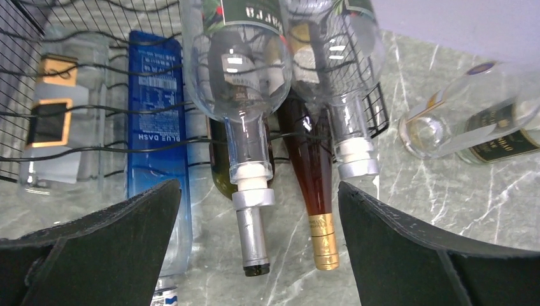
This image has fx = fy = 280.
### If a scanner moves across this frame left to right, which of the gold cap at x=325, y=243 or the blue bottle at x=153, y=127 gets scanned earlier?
The blue bottle

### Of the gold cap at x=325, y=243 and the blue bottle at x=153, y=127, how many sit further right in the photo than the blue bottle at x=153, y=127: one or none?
One

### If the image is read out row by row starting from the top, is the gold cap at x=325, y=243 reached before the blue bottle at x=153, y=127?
No

